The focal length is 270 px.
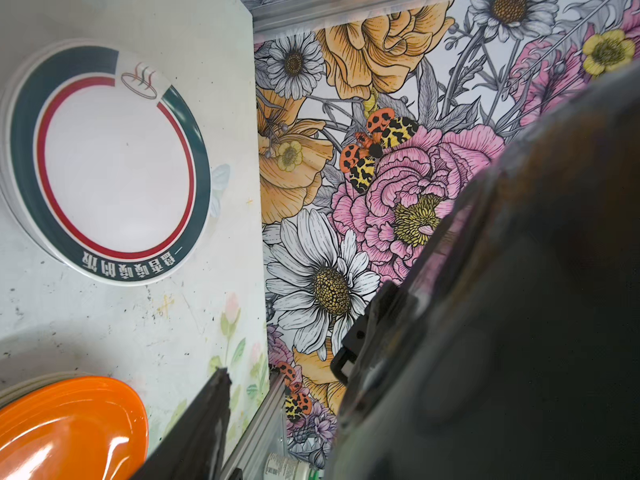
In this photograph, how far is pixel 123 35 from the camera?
0.240 meters

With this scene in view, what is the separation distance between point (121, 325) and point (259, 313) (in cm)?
29.5

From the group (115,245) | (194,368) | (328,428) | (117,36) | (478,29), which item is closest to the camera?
(115,245)

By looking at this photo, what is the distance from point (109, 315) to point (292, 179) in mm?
409

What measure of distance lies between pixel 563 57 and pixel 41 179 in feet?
2.155

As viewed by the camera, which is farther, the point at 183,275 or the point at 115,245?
the point at 183,275

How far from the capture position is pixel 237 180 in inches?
17.44

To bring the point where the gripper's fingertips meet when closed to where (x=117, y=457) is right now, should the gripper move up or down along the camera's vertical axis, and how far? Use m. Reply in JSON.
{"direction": "down", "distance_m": 0.127}

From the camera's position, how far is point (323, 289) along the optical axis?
0.606 m

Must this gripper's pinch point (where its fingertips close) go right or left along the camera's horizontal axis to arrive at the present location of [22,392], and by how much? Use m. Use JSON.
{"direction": "left", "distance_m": 0.185}

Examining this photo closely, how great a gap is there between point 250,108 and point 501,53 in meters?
0.426

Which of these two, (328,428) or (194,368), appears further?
(328,428)

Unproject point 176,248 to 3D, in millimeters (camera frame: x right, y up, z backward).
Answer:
(-148, -8, -268)

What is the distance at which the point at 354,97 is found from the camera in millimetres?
516

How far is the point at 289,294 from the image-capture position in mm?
630

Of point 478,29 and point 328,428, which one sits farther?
point 328,428

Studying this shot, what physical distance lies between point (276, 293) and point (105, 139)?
0.482m

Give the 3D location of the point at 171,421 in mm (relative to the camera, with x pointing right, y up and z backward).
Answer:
(-179, -203, -318)

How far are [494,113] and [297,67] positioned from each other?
1.203 feet

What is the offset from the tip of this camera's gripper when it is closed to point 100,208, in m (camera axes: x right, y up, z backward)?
(-0.165, 0.071, -0.104)

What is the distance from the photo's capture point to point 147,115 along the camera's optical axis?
0.772ft

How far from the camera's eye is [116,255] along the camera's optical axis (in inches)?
8.24

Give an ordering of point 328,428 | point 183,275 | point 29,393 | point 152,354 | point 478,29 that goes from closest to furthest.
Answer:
point 29,393, point 152,354, point 183,275, point 478,29, point 328,428

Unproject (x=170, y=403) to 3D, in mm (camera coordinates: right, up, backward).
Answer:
(-180, -181, -315)

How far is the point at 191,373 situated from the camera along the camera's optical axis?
348 millimetres

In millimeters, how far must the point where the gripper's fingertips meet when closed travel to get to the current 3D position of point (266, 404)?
572

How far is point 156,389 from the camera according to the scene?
0.295 m
